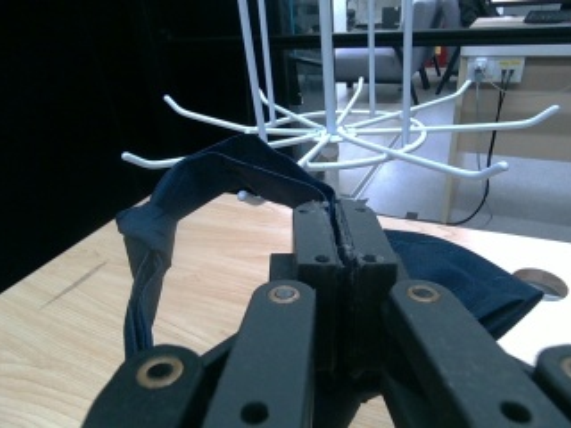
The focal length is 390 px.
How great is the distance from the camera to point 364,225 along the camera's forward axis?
0.093 m

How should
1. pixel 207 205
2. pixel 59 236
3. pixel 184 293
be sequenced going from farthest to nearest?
pixel 59 236
pixel 207 205
pixel 184 293

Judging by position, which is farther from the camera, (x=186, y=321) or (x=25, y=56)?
(x=25, y=56)

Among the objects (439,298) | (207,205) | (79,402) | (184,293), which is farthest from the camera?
(207,205)

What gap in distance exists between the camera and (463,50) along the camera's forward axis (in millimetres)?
1223

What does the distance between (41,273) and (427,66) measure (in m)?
3.699

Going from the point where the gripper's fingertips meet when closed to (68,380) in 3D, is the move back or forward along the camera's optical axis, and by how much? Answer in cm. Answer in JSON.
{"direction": "forward", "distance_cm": 22.6}

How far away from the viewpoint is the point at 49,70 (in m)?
1.088

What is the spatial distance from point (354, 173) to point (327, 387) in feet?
6.766

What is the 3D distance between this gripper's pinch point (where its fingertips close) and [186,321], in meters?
0.308

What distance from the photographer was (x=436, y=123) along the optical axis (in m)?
2.568

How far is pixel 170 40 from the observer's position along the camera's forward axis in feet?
4.195

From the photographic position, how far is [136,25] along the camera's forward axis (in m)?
1.224

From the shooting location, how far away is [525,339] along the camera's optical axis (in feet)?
1.050

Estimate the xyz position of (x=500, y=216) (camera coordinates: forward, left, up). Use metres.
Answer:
(1.592, -0.903, -0.011)

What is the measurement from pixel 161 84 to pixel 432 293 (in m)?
1.377

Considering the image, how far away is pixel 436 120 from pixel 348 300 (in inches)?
110.54

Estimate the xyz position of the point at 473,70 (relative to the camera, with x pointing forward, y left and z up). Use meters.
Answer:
(1.230, -0.611, 0.466)

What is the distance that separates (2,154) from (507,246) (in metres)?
1.162

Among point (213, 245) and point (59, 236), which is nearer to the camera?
point (213, 245)

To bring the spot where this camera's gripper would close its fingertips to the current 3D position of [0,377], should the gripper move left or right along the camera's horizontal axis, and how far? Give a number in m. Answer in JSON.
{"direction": "left", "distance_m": 0.265}

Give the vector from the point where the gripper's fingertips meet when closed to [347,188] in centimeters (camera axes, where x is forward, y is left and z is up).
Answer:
(184.7, -30.0, 13.7)

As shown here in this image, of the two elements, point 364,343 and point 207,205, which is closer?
point 364,343

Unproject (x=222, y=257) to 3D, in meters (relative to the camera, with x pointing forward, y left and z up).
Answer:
(0.469, 0.075, -0.052)

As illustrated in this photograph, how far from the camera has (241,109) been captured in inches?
54.11

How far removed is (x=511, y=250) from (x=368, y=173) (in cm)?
164.9

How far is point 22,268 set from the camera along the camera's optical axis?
110.8 centimetres
